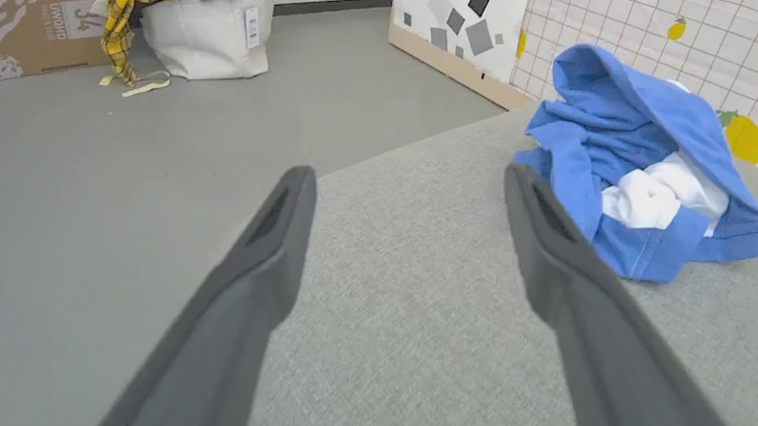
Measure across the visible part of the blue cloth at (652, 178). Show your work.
Actual size ≈ 19.4 cm
Edges: (554, 67), (725, 261)
Size in the image = √((725 − 554)² + (261 − 67)²) = 259 px
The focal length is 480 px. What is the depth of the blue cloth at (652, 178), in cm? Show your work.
Distance from the camera = focal length × actual size / size in the image = 480 × 19.4 / 259 = 36.0 cm
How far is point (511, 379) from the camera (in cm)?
25.4
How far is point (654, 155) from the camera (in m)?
0.358
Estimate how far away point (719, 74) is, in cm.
94.0
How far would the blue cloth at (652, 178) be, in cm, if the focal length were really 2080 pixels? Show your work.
Distance from the camera = focal length × actual size / size in the image = 2080 × 19.4 / 259 = 155.8 cm
